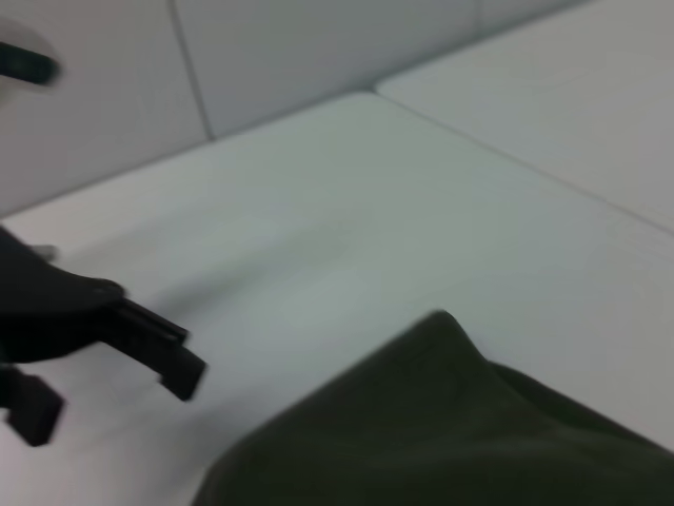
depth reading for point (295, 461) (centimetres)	34.5
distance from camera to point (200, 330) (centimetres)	47.6
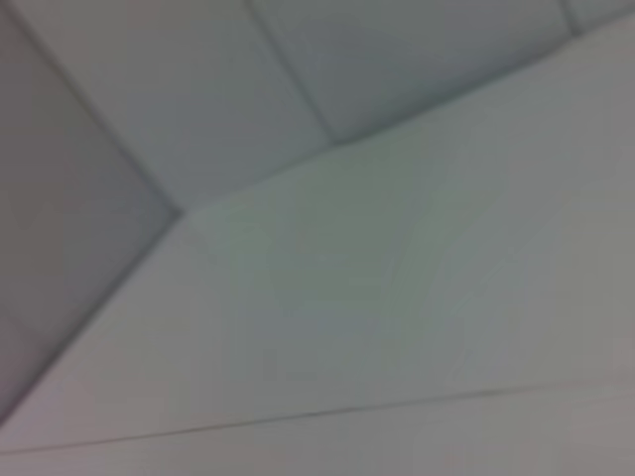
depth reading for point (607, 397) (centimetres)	33.8
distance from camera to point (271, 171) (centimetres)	108.1
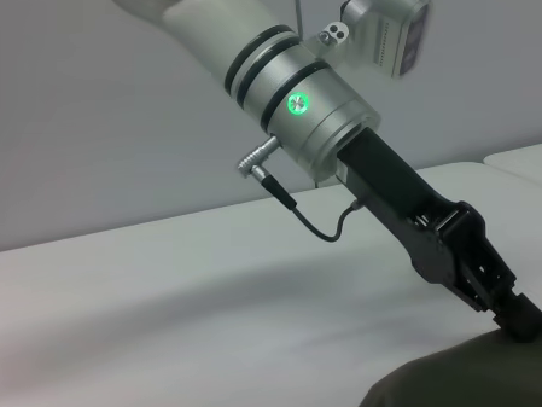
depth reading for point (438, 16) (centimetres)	85.7
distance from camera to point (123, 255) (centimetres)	72.7
